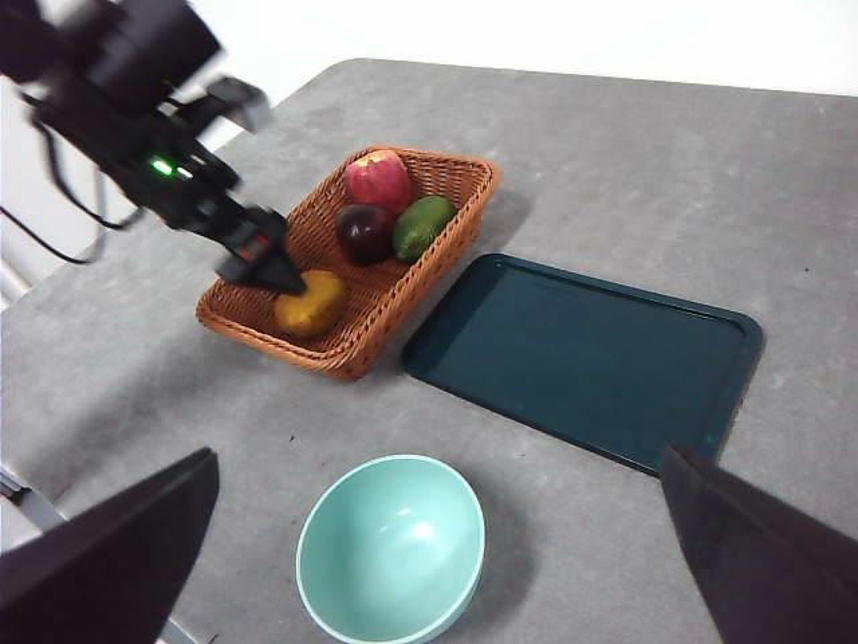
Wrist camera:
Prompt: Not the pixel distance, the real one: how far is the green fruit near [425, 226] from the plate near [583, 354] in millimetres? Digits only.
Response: 197

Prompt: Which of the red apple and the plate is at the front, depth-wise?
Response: plate

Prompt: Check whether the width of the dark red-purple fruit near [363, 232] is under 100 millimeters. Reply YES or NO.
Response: YES

